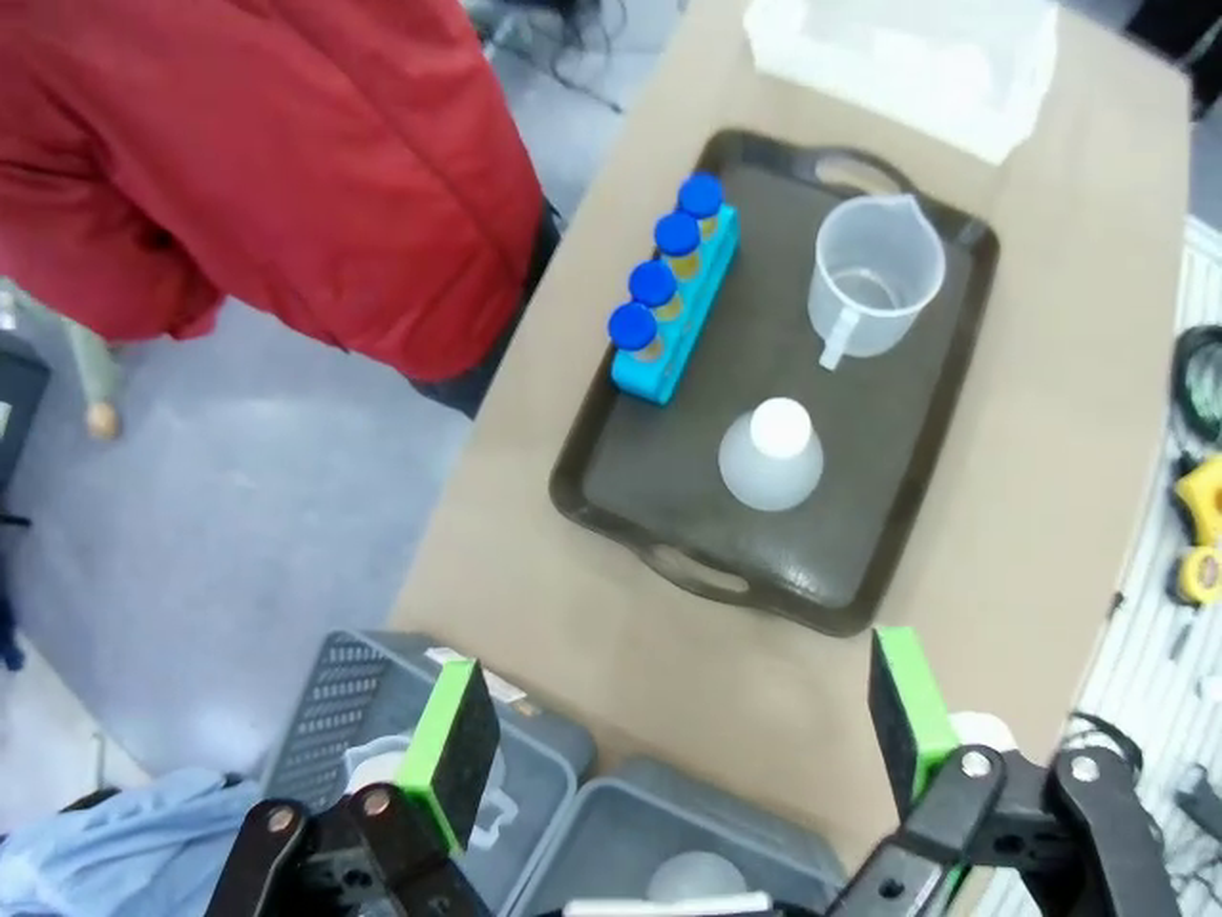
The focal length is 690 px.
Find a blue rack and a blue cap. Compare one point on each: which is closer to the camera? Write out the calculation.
Blue rack: at (652, 381), depth ≈ 54.1 cm
Blue cap: at (631, 325), depth ≈ 48.6 cm
Comparison: 48.6 < 54.1
Answer: blue cap
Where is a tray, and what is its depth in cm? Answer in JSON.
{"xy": [634, 476], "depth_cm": 58.6}
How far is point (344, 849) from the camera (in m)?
0.09
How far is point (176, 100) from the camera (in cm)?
36.0
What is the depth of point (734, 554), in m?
0.56
